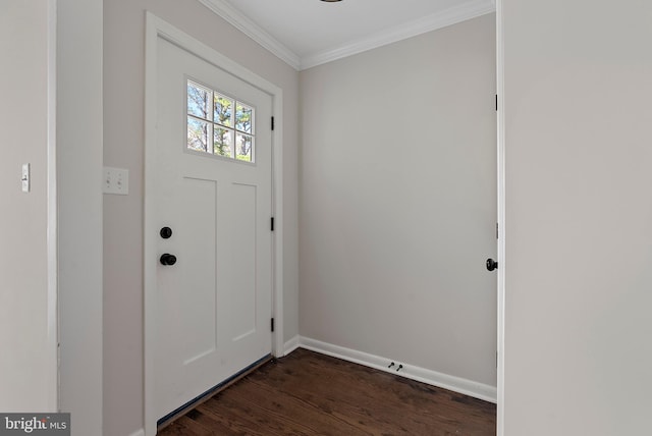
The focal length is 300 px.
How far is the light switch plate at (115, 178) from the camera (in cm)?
136.7
